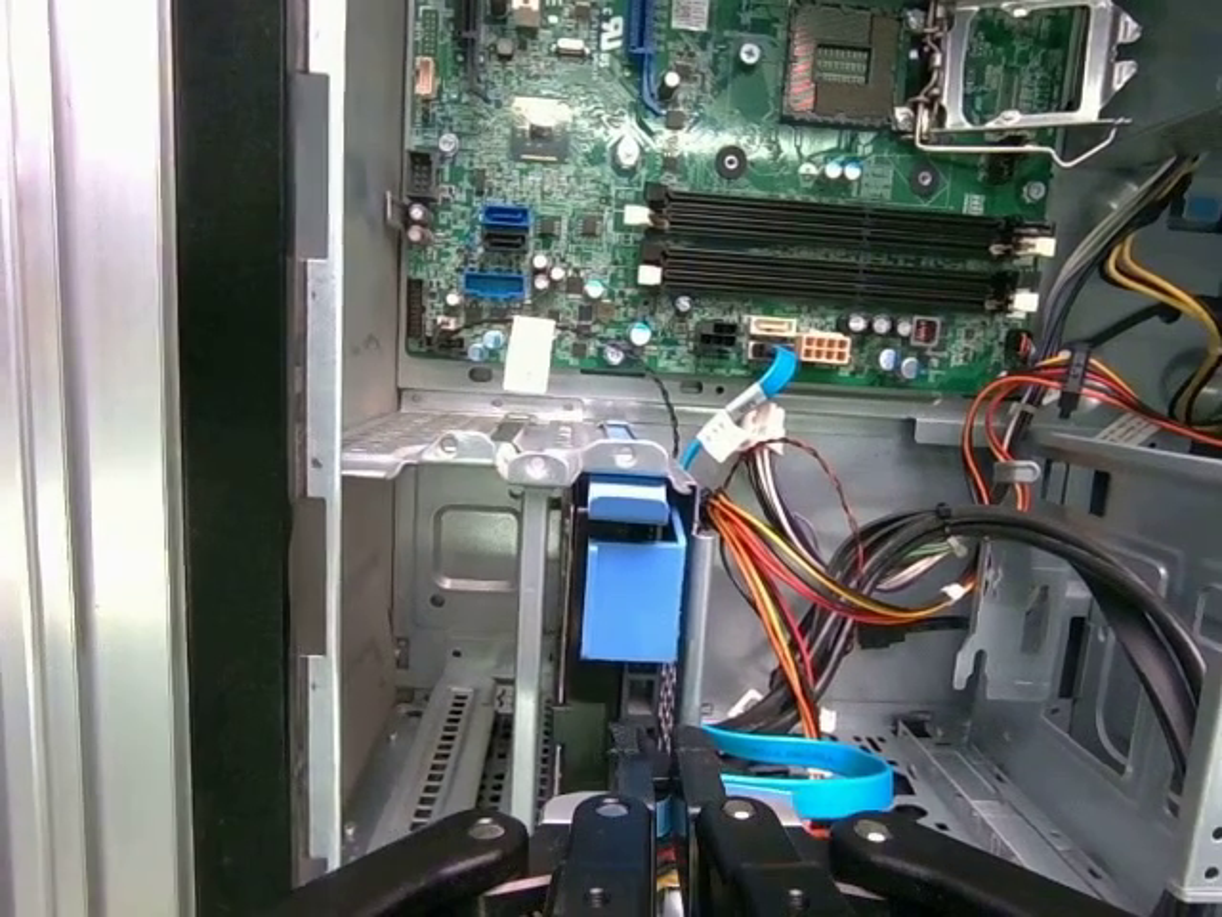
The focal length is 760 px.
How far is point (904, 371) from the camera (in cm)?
28.8
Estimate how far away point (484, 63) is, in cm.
27.0
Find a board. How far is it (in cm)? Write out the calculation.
Location: (566, 172)
Edges: (436, 172), (1045, 206)
Size in the image = √((1045 - 436)² + (206 - 172)²) = 610 px
True size ≈ 23.2 cm
Depth = focal length × true size / size in the image = 760 × 23.2 / 610 = 28.9 cm
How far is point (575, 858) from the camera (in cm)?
9.6
